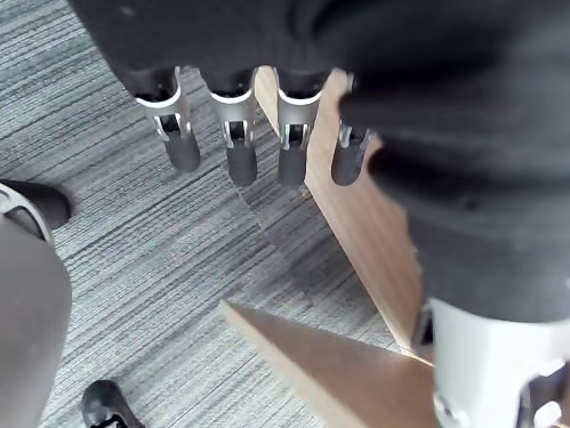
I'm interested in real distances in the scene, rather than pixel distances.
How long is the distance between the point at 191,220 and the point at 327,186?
24.6 cm

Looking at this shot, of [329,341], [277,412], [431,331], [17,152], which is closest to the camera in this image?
[431,331]

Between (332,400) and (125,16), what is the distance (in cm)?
14.6

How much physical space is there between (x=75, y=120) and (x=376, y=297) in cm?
59.8

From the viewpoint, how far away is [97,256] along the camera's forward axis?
20.64 inches

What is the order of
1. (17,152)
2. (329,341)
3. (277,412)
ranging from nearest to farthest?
(329,341), (17,152), (277,412)

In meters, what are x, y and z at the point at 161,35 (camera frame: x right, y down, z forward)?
(-0.023, -0.033, 0.068)

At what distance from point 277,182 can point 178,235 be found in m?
0.198

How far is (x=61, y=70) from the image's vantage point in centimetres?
52.3

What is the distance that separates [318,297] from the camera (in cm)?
65.4

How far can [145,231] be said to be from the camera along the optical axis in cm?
55.1

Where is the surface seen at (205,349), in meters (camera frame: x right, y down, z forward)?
(-0.136, 0.232, 0.571)

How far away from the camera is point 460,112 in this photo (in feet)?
0.137

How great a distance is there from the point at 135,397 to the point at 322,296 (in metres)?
0.363

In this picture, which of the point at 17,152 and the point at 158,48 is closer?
the point at 158,48

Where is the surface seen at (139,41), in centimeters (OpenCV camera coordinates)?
(-2.8, -3.3, 7.0)

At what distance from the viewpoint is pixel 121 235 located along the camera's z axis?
53.8 centimetres

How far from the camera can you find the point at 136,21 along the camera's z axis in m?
0.065

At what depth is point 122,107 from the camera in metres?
0.550

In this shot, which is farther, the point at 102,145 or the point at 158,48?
the point at 102,145

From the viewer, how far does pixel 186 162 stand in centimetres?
16.0

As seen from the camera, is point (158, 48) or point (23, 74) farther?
point (23, 74)

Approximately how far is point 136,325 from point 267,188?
1.040 feet
